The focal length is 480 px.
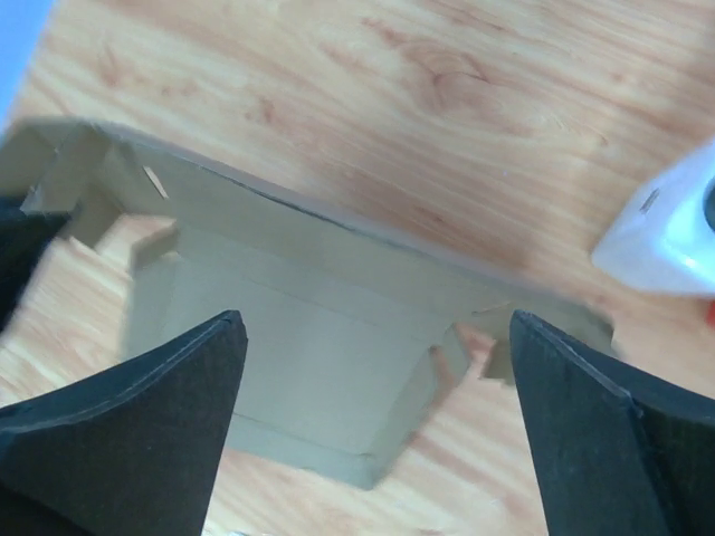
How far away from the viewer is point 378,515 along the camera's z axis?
41.3 cm

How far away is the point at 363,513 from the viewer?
416 millimetres

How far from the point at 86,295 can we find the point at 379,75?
36.6cm

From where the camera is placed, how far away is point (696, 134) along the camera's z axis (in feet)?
1.146

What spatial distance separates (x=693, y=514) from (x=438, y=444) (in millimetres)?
358

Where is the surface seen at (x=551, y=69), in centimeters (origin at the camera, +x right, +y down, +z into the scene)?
(15.8, -16.1, 38.0)

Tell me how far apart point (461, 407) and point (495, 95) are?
26.0cm

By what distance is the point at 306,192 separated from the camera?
0.437 m

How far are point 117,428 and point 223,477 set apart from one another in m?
0.419

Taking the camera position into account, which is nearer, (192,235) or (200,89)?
(192,235)

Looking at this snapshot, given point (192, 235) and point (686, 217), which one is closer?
point (686, 217)

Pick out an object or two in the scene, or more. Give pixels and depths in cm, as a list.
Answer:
- dark cap (713, 218): 20.0 cm

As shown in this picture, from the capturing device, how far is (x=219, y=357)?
129 mm

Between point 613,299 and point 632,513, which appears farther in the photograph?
point 613,299

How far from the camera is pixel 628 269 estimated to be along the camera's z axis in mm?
299

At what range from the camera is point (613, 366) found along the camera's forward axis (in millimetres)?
94

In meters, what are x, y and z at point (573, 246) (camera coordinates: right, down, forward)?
(0.172, -0.017, 0.373)

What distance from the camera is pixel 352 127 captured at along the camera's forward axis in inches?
16.77
